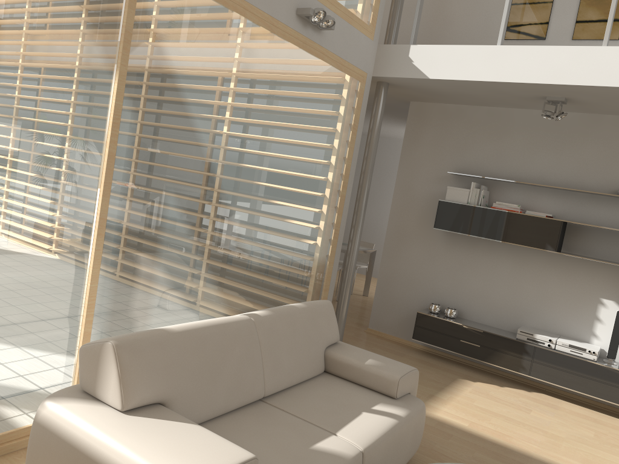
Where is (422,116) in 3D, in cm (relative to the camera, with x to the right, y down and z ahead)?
(126, -129, 598)

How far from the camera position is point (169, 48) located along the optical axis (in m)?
3.07

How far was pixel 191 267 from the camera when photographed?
3.56 m

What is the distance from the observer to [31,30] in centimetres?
244

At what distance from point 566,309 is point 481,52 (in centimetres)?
257

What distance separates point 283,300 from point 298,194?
92cm

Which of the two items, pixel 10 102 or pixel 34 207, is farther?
pixel 34 207

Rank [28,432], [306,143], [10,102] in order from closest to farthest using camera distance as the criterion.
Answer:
[10,102] → [28,432] → [306,143]

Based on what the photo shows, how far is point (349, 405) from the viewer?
2.98 metres

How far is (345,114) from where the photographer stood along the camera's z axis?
4.84m

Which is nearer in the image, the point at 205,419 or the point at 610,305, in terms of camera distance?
the point at 205,419

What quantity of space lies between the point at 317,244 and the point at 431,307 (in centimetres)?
165

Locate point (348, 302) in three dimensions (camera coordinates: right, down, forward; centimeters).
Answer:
(40, 73, 548)

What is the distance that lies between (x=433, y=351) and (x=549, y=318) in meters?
1.26

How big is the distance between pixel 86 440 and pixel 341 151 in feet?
11.4

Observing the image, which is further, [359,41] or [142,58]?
[359,41]

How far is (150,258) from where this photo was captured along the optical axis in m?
3.25

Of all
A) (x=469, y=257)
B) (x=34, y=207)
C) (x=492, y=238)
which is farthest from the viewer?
(x=469, y=257)

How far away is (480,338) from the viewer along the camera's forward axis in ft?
17.4

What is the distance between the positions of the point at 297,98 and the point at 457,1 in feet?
9.01

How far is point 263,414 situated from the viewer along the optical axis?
269 cm

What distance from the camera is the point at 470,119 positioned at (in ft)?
18.7

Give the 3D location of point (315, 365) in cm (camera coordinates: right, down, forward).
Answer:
(4, 82, 328)
